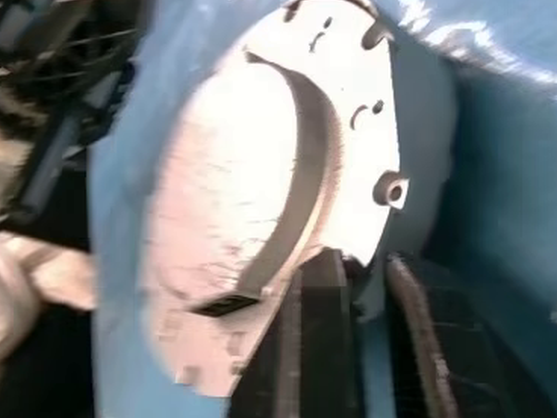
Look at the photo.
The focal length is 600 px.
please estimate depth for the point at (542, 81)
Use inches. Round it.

5 in.

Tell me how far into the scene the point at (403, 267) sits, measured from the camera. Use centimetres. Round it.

9 cm.

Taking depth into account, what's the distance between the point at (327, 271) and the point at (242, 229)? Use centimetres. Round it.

4 cm.

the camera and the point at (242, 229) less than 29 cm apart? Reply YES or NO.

YES.

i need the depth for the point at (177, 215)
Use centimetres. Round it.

15 cm.

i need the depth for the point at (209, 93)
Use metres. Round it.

0.15 m.

